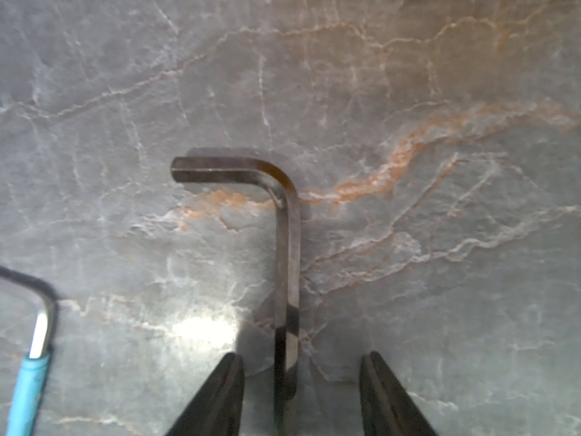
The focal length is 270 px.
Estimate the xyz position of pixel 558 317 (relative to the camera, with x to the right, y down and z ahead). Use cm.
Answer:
(9.3, 3.2, 9.2)

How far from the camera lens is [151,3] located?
3.63 inches

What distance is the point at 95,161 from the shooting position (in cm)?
9.6

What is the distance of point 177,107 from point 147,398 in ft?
0.320

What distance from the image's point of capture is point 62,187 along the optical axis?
97mm

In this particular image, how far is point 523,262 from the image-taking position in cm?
9.2

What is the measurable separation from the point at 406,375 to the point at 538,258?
5.9 centimetres

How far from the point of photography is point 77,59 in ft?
0.310

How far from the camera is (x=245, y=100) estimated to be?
93 millimetres

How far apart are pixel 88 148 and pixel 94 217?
0.022m

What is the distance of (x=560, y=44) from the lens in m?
0.087

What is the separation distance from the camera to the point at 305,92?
0.301 ft

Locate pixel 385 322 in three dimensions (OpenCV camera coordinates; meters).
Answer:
(0.033, 0.034, 0.095)

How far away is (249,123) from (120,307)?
7.6 cm

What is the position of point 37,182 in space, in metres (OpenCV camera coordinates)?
(-0.089, -0.012, 0.098)

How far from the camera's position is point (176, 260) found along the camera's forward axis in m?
0.097

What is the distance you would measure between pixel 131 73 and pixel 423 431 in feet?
0.421

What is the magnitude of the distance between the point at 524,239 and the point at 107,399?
157mm
